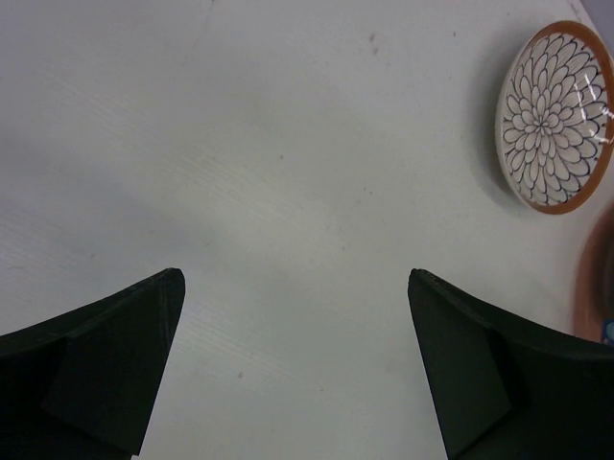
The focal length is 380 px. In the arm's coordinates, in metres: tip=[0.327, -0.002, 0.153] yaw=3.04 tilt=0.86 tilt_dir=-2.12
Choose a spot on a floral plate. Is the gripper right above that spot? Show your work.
Floral plate: pixel (554, 119)
Where the gripper would land: (212, 233)
Offset right in the picture: about 0.393 m
Offset up in the picture: about 0.109 m
Picture right, in the arm's axes = (cos(yaw), sin(yaw)) = (cos(3.04), sin(3.04)) = (-0.995, 0.101)
Picture up, in the arm's axes = (-sin(yaw), cos(yaw)) = (-0.101, -0.995)
Move = offset right * picture right + offset up * picture up = 0.393 * (-0.995, 0.101) + 0.109 * (-0.101, -0.995) = (-0.402, -0.069) m
New position = tip + move = (0.327, -0.002) + (-0.402, -0.069) = (-0.075, -0.071) m
Length of the move = sqrt((-0.402)^2 + (-0.069)^2) = 0.408 m
Lined up (within 0.02 m)? 0.408 >= 0.02, so no
